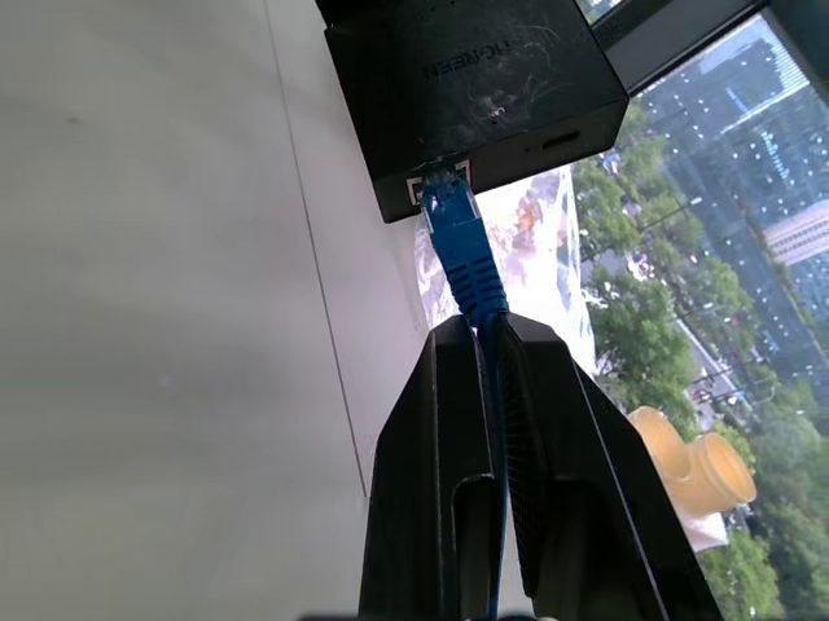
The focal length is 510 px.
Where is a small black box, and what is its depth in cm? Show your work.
Position in the image: (501, 91)
Edges: (349, 112), (592, 36)
Apparent size = sqrt((592 - 349)**2 + (112 - 36)**2) = 255 px
True size ~ 4.8 cm
Depth = focal length * true size / apparent size = 510 * 4.8 / 255 = 9.6 cm
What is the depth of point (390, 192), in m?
0.100
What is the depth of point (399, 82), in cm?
9.8
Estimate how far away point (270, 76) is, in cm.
34.4
